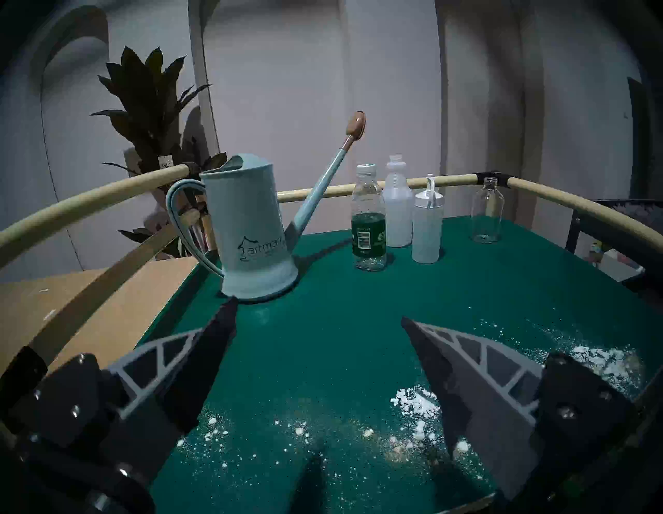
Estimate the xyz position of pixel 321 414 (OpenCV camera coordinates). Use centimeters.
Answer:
(-0.4, 15.0, 22.7)

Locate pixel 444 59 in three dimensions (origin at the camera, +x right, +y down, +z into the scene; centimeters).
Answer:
(73.7, -122.2, 136.7)

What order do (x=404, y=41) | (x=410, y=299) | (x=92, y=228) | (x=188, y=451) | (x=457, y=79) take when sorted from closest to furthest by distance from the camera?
(x=188, y=451) → (x=410, y=299) → (x=404, y=41) → (x=457, y=79) → (x=92, y=228)

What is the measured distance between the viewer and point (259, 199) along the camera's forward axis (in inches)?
14.27

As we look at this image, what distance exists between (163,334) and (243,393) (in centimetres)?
18.4

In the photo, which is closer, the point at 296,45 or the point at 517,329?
the point at 517,329

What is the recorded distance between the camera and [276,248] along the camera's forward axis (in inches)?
15.90

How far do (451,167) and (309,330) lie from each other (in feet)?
5.654

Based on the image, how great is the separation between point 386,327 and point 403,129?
1329 mm

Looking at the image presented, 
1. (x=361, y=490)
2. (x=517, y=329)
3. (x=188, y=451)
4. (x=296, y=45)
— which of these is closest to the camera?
(x=361, y=490)

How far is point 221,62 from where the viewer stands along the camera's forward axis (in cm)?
126.2

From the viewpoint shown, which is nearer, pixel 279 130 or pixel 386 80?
pixel 386 80

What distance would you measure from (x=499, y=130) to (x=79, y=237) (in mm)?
3095

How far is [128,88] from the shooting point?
0.847m

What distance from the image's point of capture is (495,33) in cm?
129.0

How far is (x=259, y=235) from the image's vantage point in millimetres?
377

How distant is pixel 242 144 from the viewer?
1.458 m

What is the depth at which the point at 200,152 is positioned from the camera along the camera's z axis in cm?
126.8

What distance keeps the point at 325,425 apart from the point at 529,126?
2.194 m

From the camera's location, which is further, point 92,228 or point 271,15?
point 92,228

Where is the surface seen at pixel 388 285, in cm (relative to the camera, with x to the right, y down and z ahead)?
(10.3, 5.1, 41.7)

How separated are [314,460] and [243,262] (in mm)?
279

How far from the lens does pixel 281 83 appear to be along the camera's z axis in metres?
1.341
